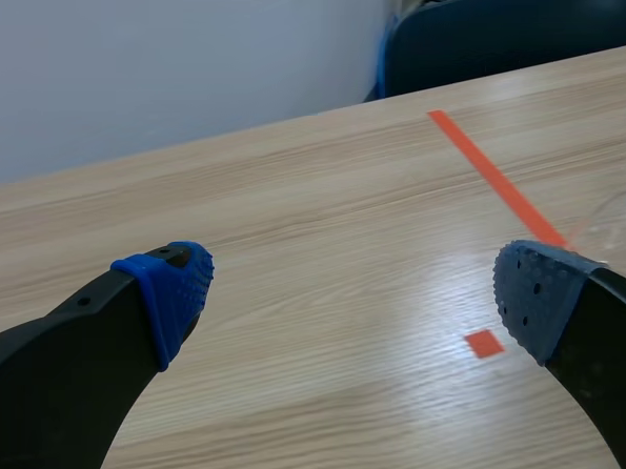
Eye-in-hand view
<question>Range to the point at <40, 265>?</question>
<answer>approx. 0.415 m</answer>
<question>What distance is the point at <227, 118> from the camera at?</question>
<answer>approx. 0.999 m</answer>
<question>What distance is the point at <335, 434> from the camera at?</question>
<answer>approx. 0.257 m</answer>
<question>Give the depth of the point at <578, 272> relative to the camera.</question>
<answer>approx. 0.084 m</answer>
